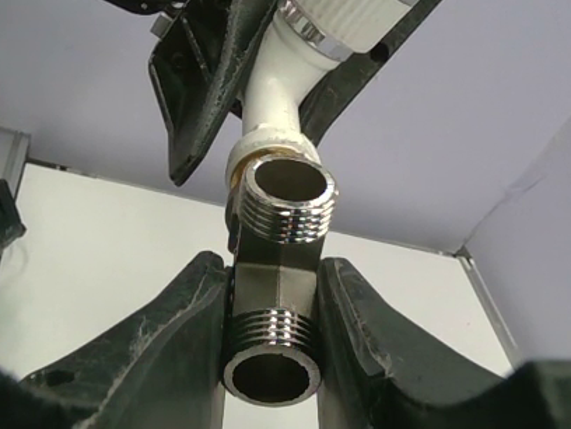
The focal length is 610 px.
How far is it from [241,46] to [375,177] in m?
0.752

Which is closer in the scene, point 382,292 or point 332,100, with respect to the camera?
point 332,100

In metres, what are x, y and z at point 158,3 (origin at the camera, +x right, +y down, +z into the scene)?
(-0.069, -0.114, 0.323)

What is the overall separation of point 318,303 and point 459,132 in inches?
32.37

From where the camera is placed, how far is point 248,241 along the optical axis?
0.130m

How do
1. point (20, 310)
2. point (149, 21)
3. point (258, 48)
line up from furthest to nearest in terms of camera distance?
point (149, 21), point (20, 310), point (258, 48)

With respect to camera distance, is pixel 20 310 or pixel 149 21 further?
pixel 149 21

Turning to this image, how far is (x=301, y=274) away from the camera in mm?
130

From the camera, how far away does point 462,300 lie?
95.4cm

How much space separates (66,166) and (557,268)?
0.719 m

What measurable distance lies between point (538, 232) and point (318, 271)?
34.57 inches

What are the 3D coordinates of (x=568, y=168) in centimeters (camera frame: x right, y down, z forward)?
(42.0, -6.8, 89.3)

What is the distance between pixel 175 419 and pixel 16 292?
0.619 metres

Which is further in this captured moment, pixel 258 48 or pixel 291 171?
pixel 258 48

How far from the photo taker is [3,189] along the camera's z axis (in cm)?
52.0

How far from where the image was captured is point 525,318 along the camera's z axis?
3.023ft

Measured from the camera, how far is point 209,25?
0.765 feet

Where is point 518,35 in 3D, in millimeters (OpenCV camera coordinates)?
(311, -239, 797)

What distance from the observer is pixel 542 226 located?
36.24 inches

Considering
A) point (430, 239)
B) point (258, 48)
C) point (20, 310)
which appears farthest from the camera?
point (430, 239)

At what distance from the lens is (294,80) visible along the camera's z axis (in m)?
0.197

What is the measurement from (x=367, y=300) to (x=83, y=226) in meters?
0.673

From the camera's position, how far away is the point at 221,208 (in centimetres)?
87.0
